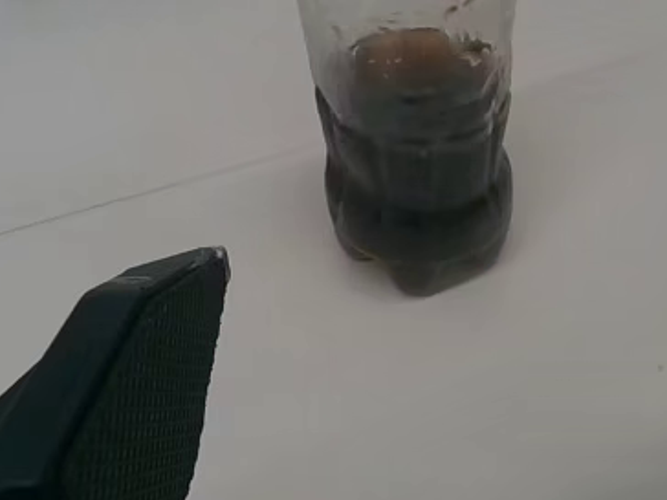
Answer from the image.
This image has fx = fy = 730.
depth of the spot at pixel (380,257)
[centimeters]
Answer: 23.1 cm
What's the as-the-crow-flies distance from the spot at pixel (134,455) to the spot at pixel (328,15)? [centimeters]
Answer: 14.3 cm
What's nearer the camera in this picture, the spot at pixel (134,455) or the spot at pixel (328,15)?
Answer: the spot at pixel (134,455)
